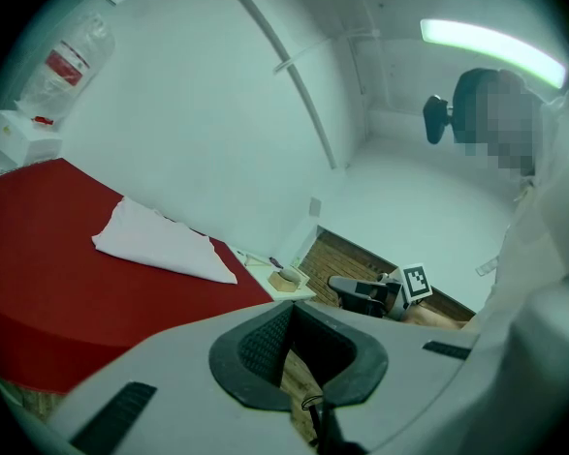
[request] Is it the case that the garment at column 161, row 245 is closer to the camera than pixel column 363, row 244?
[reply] yes
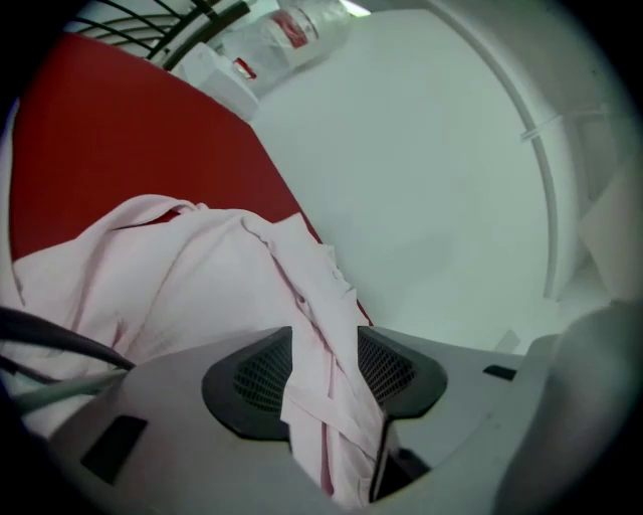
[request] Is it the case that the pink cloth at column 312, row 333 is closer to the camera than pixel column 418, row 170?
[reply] yes
